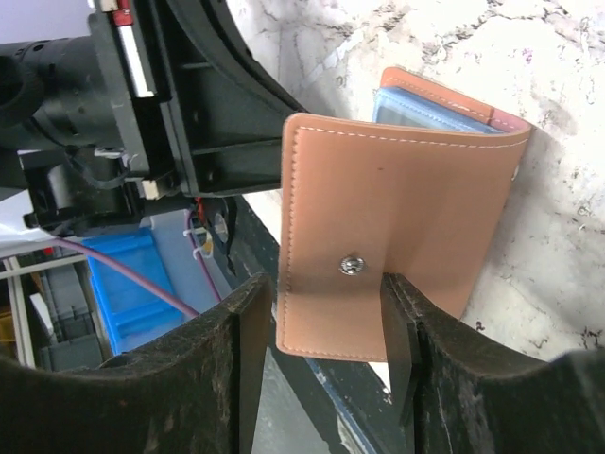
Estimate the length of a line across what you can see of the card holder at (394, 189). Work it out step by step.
Actual size ≈ 12.0 cm
Opposite edges: (323, 357), (425, 81)
Size in pixels = √((425 - 323)² + (357 - 81)²) = 294 px
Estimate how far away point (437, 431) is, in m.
0.07
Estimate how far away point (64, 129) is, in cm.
20.4
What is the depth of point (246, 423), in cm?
10.7
